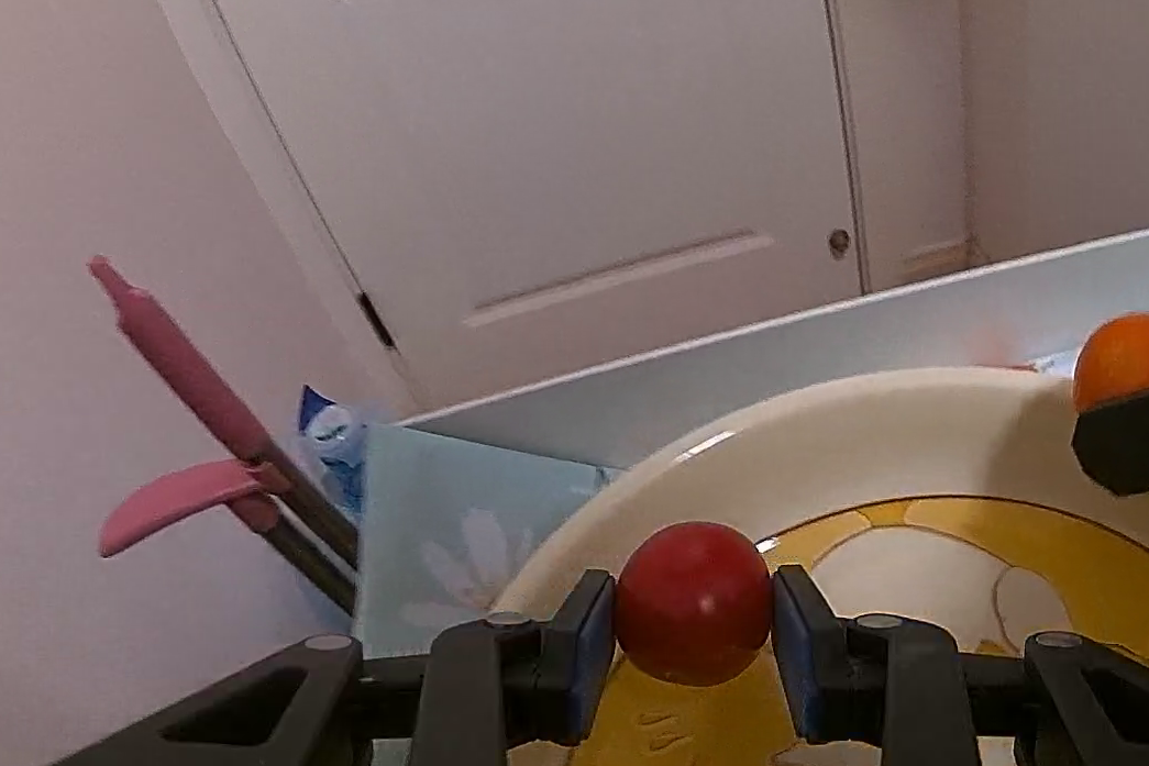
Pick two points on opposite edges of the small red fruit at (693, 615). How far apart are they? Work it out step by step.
Physical size ≈ 3.0 cm
Opposite edges: (693, 521), (693, 686)
Apparent size = 686 - 521 = 165 px
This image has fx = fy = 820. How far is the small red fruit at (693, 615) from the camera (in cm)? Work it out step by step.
Depth = focal length · physical size / apparent size = 820 · 3.0 / 165 = 14.9 cm
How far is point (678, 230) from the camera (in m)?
1.210
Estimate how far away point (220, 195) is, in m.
0.915
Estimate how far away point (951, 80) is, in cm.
109.7
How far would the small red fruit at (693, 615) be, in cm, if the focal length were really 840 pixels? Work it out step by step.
Depth = focal length · physical size / apparent size = 840 · 3.0 / 165 = 15.3 cm
